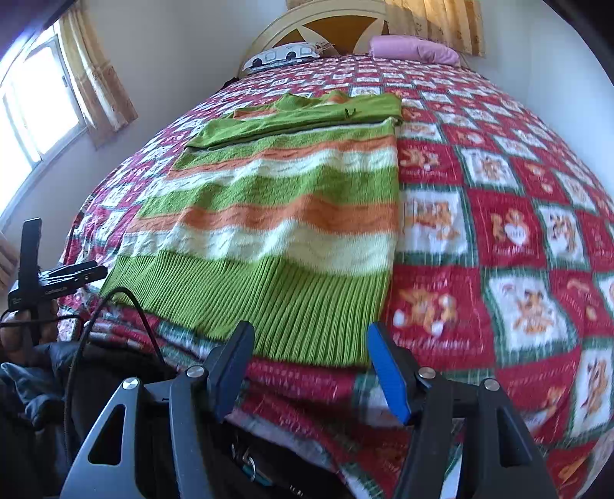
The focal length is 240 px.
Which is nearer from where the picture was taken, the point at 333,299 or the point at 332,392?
the point at 332,392

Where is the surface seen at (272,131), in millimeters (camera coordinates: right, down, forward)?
(-63, -222, 349)

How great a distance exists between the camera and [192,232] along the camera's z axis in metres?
0.249

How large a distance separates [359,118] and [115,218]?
508mm

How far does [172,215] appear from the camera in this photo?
28.8 centimetres

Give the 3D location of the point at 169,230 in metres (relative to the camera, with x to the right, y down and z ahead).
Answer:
(-0.188, -0.044, 0.272)

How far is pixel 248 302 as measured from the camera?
0.577ft

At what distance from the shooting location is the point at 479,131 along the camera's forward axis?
28.1 cm

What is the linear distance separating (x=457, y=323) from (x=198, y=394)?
15.2cm

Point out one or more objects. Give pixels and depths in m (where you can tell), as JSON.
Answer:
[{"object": "pink pillow", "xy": [414, 48]}, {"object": "knitted sweater", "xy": [276, 215], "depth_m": 0.232}, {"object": "window", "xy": [35, 108]}, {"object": "patterned pillow", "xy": [284, 54]}]

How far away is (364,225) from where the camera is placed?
200 mm

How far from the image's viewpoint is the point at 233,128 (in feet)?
1.384

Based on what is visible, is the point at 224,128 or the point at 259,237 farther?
the point at 224,128

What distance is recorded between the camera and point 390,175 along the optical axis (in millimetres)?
220

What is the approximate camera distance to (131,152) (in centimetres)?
121.0

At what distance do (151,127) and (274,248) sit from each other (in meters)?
1.959

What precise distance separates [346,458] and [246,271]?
169 millimetres

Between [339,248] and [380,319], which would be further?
[339,248]
